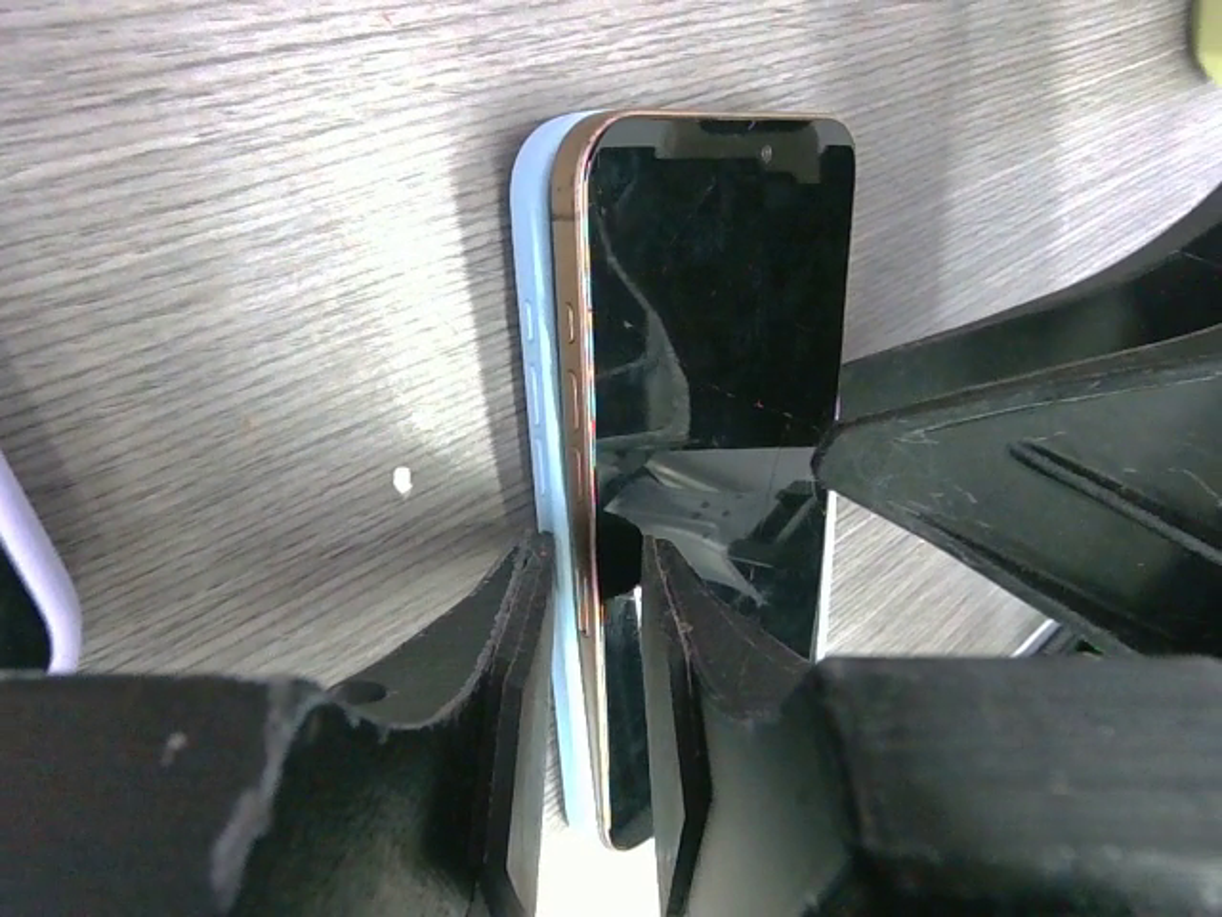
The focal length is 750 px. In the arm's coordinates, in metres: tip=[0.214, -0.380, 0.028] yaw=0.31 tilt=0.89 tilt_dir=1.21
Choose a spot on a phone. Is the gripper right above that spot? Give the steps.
Phone: at (701, 228)
Spot straight below the gripper: (596, 554)
Offset right in the image: about 0.016 m
Offset up in the image: about 0.062 m
Image right, in the arm's axes = (cos(yaw), sin(yaw)) = (cos(0.31), sin(0.31)) = (0.952, 0.305)
Image up, in the arm's axes = (-sin(yaw), cos(yaw)) = (-0.305, 0.952)
Move = offset right * image right + offset up * image up = 0.016 * (0.952, 0.305) + 0.062 * (-0.305, 0.952) = (-0.004, 0.064) m
Target = tip + move = (0.214, -0.380) + (-0.004, 0.064) = (0.210, -0.316) m
Length of the move = sqrt((-0.004)^2 + 0.064^2) = 0.064 m
Lined up (within 0.02 m)? 0.064 >= 0.02, so no
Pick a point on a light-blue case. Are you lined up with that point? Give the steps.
Light-blue case: at (531, 167)
Spot straight below the gripper: (596, 554)
Offset right in the image: about -0.012 m
Offset up in the image: about 0.072 m
Image right, in the arm's axes = (cos(yaw), sin(yaw)) = (cos(0.31), sin(0.31)) = (0.952, 0.305)
Image up, in the arm's axes = (-sin(yaw), cos(yaw)) = (-0.305, 0.952)
Move = offset right * image right + offset up * image up = -0.012 * (0.952, 0.305) + 0.072 * (-0.305, 0.952) = (-0.033, 0.065) m
Target = tip + move = (0.214, -0.380) + (-0.033, 0.065) = (0.181, -0.315) m
Length of the move = sqrt((-0.033)^2 + 0.065^2) = 0.073 m
Lined up (within 0.02 m)? 0.073 >= 0.02, so no
